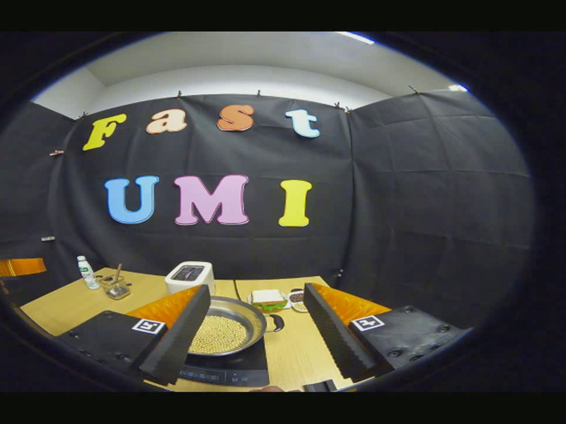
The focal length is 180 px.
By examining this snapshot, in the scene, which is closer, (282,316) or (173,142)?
(282,316)

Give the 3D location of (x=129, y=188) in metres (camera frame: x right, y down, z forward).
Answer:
(-0.835, -0.176, 0.699)

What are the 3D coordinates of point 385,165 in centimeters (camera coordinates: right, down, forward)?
(60.5, -31.4, 84.7)

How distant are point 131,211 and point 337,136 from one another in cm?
137.8

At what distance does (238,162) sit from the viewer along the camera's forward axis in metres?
0.879

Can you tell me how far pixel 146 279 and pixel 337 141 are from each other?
57.49 inches

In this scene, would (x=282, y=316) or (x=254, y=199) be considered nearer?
(x=282, y=316)

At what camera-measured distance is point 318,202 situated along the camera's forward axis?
100.8 centimetres

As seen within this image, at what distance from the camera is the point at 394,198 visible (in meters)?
0.811

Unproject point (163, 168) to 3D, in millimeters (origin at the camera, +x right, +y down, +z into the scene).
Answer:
(-622, -288, 769)

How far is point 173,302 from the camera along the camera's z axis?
89 mm

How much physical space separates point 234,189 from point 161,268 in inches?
25.87

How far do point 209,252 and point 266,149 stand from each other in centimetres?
69.8

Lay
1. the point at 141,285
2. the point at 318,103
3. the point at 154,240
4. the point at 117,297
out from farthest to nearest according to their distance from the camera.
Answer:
1. the point at 318,103
2. the point at 154,240
3. the point at 141,285
4. the point at 117,297

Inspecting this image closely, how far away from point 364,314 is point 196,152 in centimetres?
98.7

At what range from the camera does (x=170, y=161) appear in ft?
2.556

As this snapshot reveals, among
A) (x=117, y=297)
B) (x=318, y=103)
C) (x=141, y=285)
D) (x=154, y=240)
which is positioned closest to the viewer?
(x=117, y=297)

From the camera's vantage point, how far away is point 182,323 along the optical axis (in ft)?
0.220

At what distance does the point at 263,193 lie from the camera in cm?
91.9

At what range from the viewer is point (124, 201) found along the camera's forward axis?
69.1cm

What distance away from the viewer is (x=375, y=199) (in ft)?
3.018

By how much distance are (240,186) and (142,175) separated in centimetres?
57.2

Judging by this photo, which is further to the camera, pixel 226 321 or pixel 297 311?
pixel 297 311
